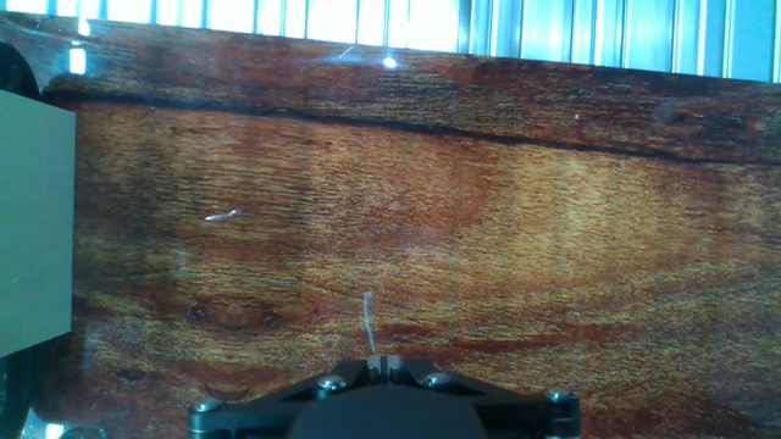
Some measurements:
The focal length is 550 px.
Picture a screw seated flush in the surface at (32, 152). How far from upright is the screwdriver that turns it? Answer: 89 deg
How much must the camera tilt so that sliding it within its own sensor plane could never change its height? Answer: 1 deg
